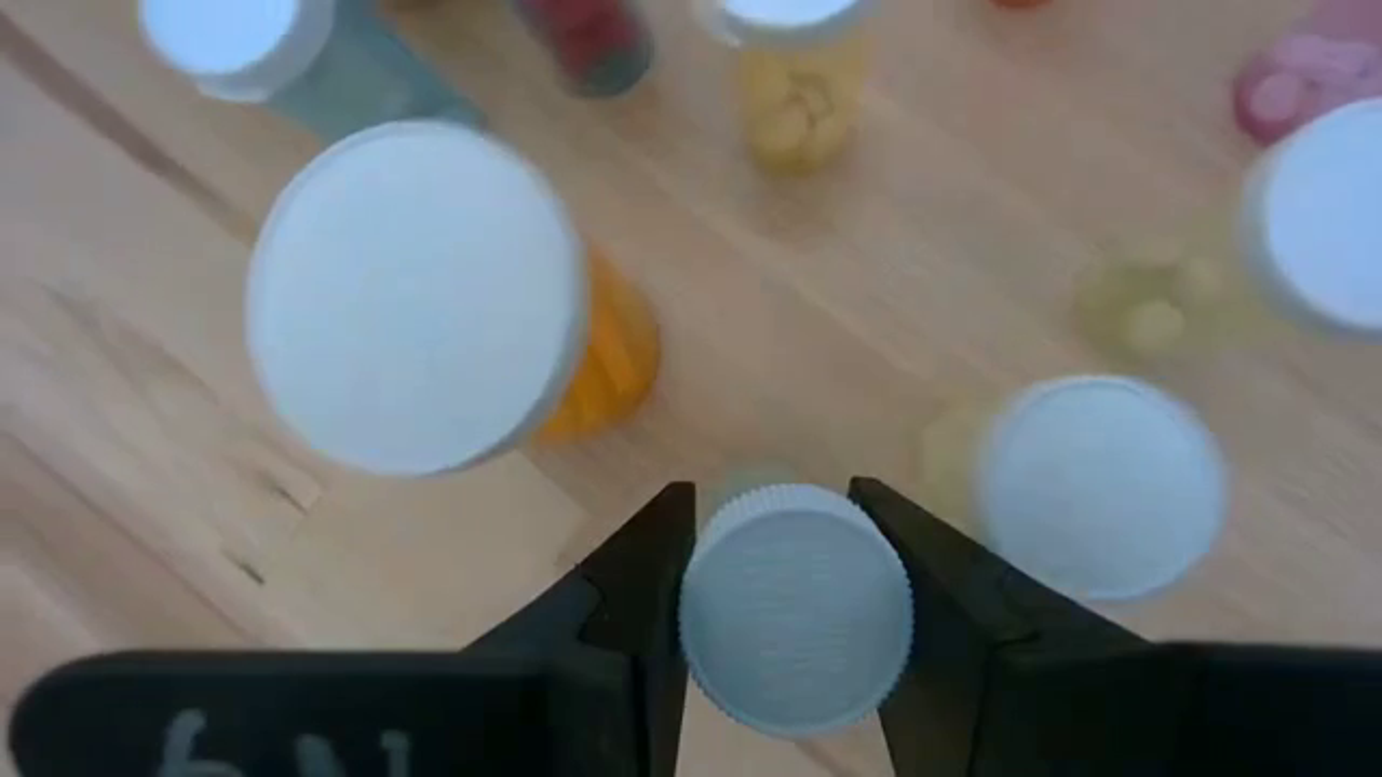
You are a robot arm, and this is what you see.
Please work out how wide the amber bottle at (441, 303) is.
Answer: Something like 44 mm.
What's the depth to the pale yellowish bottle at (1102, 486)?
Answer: Estimated at 78 mm.
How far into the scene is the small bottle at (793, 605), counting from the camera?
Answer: It's roughly 77 mm from the lens.
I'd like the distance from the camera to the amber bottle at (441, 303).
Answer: It's 87 mm away.
